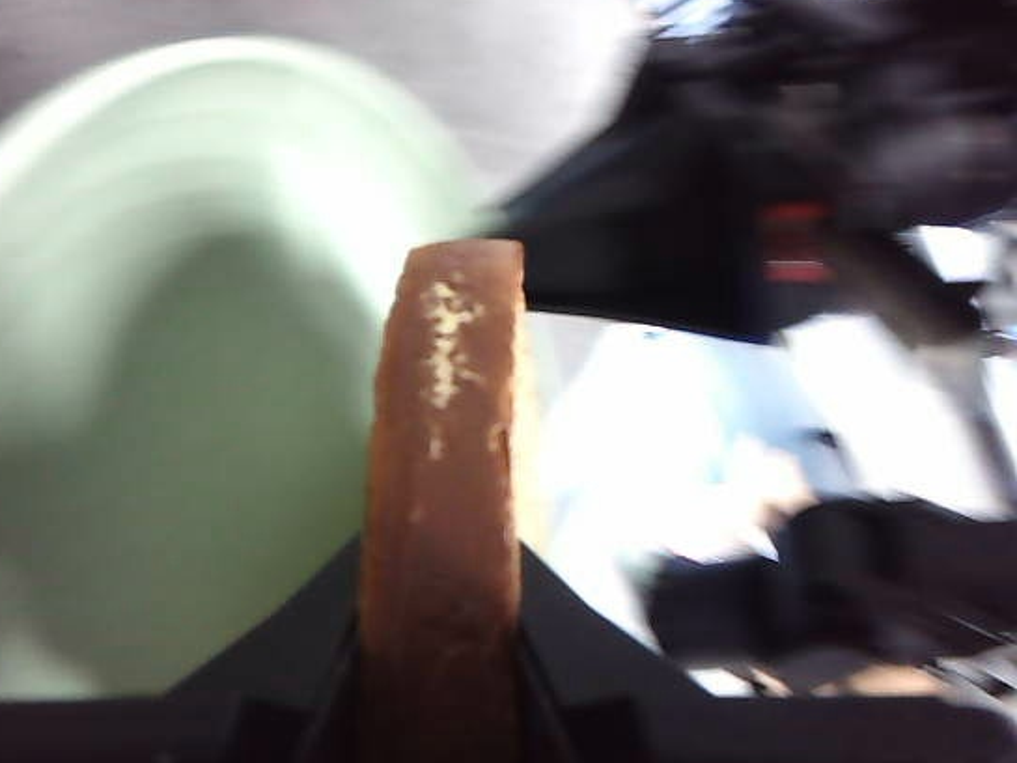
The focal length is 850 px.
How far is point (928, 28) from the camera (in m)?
0.214
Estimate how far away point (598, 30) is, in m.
0.701
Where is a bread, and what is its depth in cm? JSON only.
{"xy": [439, 614], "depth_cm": 8.6}
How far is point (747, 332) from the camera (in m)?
0.215
